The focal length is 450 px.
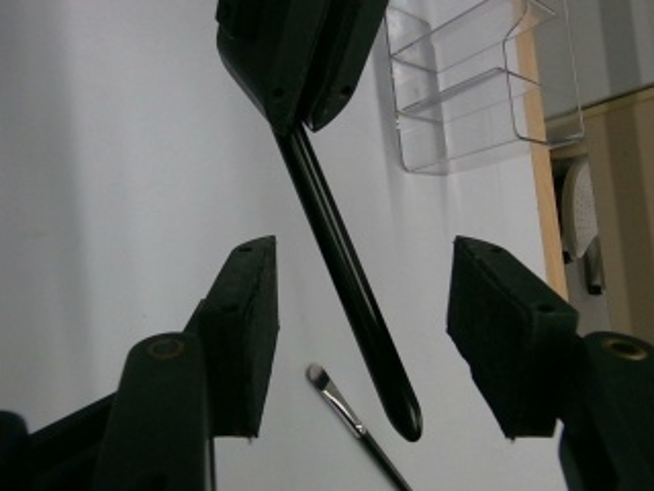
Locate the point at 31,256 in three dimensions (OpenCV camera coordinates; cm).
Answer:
(-11.4, 0.4, 17.0)

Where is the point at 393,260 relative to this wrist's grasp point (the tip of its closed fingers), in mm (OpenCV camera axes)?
(36, 4, 191)

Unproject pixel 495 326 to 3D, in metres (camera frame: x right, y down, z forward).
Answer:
(0.030, 0.014, 0.079)

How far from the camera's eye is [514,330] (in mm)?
73

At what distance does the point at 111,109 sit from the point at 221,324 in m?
0.17

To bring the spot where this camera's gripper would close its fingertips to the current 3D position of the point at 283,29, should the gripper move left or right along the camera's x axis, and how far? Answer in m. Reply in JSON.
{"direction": "left", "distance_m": 0.017}

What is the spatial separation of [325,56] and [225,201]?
143mm

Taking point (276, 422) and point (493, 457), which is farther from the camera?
point (493, 457)

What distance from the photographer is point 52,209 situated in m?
0.18

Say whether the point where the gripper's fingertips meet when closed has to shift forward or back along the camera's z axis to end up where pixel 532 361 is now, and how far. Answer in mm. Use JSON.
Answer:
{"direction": "back", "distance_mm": 42}

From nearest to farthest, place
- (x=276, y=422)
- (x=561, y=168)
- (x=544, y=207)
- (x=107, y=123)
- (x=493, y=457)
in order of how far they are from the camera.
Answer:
(x=107, y=123) → (x=276, y=422) → (x=493, y=457) → (x=544, y=207) → (x=561, y=168)

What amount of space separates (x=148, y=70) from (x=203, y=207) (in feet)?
0.22

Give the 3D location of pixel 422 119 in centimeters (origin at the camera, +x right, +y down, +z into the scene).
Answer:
(6.4, -8.5, 30.1)

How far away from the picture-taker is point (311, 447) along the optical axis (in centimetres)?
24.4

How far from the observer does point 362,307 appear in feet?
0.32

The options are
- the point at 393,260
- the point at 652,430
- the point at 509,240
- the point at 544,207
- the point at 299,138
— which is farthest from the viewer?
the point at 544,207

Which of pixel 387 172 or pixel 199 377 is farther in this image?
pixel 387 172

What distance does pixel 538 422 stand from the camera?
0.07 m

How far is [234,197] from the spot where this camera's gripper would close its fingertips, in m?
0.13

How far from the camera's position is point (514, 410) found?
0.07m

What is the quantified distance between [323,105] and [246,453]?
0.18 m

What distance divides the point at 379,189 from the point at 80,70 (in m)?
0.18

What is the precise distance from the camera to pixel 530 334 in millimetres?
69

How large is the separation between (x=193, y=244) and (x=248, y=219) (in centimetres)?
3.3

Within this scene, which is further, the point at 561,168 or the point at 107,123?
the point at 561,168

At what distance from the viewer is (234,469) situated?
0.700 ft

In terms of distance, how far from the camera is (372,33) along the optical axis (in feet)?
0.31
